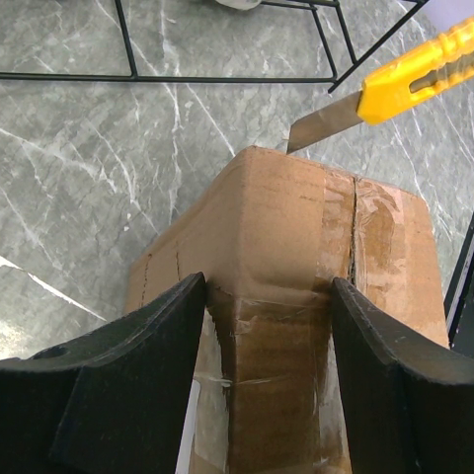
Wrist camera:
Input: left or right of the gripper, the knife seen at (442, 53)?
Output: Right.
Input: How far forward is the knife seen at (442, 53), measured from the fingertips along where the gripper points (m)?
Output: Roughly 0.034m.
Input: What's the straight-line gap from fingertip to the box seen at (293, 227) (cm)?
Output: Roughly 2.6cm.
